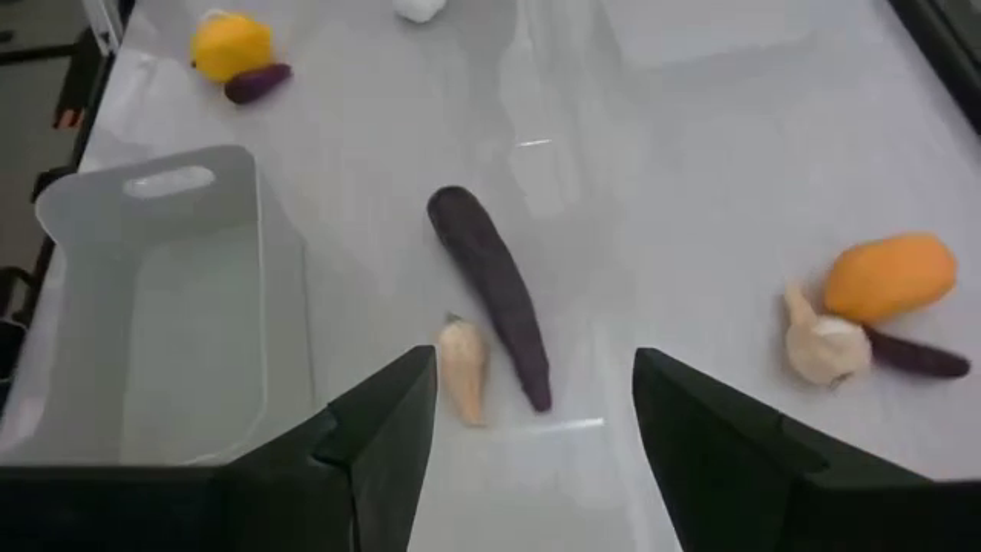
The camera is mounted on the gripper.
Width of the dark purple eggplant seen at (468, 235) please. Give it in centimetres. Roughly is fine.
3 cm
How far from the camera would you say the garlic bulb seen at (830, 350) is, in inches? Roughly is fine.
11 in
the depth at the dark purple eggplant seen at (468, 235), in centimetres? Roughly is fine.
33 cm
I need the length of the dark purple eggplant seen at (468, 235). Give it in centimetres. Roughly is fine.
15 cm
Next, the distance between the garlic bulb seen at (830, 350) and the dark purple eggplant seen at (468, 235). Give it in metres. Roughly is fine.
0.23 m
